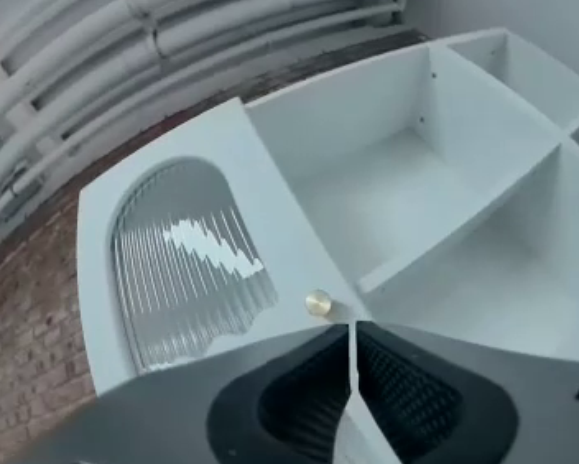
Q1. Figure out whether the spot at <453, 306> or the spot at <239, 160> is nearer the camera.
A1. spot at <239, 160>

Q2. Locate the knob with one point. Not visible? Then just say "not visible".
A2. <318, 301>

